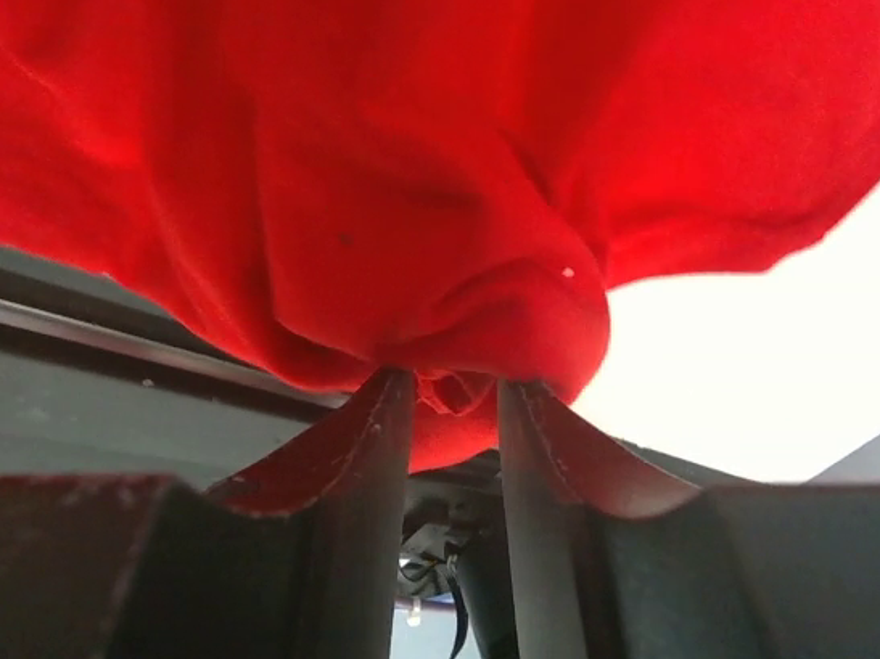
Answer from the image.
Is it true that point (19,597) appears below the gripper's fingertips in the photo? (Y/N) Y.
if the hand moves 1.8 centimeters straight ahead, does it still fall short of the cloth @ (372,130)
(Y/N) Y
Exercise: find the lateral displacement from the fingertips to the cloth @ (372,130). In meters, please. Just about 0.019 meters to the left.
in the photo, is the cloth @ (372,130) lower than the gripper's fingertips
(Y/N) N.
